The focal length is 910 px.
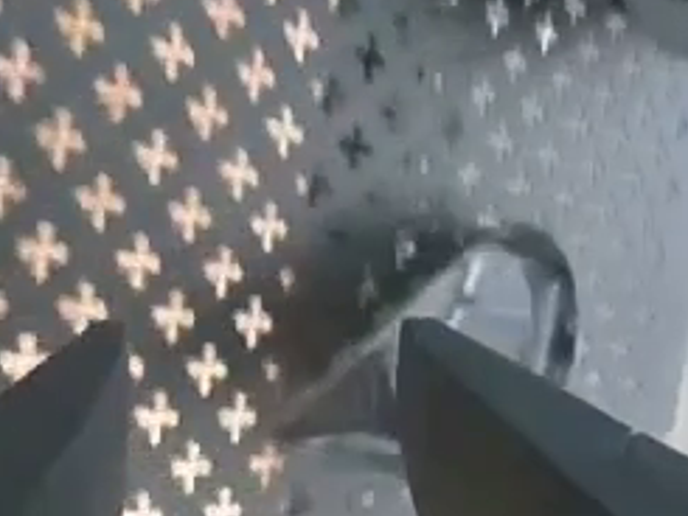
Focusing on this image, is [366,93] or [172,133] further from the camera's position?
[366,93]

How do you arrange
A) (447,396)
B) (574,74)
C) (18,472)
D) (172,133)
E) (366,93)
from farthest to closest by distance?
(574,74)
(366,93)
(172,133)
(447,396)
(18,472)

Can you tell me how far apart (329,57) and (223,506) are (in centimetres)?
7.4

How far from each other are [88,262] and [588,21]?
0.12 meters

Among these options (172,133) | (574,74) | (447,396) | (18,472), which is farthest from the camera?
(574,74)

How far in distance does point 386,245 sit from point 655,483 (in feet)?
0.31

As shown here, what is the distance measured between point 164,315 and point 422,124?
0.06 meters

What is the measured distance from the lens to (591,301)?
0.21 metres

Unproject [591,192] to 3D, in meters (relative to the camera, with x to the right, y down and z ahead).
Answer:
(0.051, -0.014, 0.205)

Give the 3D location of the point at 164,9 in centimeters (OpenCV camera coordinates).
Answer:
(-2.5, -3.5, 12.5)

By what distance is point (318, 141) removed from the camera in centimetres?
14.9

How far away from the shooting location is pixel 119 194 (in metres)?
0.12

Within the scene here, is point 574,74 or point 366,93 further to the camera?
point 574,74

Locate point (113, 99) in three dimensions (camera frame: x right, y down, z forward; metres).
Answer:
(-0.032, -0.022, 0.121)

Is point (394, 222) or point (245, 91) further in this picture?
point (394, 222)

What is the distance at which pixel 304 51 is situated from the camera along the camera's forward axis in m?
0.14

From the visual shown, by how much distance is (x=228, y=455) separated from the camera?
144mm

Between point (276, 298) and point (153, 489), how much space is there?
3.5 centimetres

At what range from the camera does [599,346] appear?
21.8 cm

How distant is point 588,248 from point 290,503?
0.297ft

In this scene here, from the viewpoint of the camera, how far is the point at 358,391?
0.535 feet

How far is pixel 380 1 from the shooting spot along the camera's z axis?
154 mm

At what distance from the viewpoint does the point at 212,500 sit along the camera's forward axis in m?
0.14
